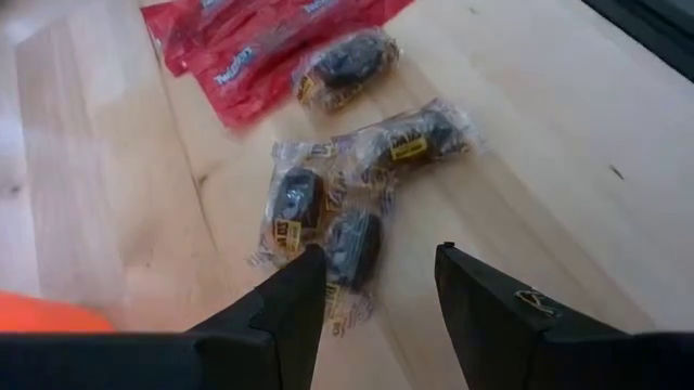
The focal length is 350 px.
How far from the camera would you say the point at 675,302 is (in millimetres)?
103

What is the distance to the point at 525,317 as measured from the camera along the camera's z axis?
6.2 cm

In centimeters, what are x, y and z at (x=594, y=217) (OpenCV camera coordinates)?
(8.2, 0.6, 11.6)

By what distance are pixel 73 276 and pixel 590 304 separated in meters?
0.211

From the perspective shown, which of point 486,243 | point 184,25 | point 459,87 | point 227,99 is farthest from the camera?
point 184,25

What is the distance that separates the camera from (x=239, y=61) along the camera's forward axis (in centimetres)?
17.8

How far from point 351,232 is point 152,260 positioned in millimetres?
94

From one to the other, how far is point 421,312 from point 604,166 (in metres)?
0.081

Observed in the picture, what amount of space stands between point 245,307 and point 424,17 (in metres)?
0.153

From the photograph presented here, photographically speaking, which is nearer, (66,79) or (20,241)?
(20,241)

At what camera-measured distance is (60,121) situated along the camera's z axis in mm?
203

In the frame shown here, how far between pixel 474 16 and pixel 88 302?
0.215 metres

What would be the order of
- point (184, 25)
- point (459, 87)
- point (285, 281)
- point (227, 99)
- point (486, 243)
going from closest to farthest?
point (285, 281)
point (486, 243)
point (459, 87)
point (227, 99)
point (184, 25)

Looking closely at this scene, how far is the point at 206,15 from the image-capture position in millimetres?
199

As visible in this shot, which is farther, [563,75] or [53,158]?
[53,158]

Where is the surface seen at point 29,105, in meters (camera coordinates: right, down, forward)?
(-0.198, -0.058, 0.215)

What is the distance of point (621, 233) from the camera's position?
113 millimetres

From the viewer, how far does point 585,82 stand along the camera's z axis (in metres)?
0.133

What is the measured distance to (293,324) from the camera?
0.068 meters

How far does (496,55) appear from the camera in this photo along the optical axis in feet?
0.482

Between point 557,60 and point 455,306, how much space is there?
0.112m

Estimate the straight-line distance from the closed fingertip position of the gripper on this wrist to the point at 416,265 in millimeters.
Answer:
21

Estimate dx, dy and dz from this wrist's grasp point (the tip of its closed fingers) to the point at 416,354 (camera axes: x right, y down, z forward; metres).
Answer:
(0.012, 0.033, 0.006)

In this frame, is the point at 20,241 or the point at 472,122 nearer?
the point at 472,122

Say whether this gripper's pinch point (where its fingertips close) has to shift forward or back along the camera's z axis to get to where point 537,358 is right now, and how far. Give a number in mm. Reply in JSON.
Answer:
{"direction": "back", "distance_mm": 52}

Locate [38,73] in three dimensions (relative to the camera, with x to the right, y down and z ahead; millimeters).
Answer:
(-202, -81, 225)

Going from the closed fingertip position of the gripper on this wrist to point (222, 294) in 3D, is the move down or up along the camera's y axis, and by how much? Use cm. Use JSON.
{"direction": "down", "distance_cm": 1.9}
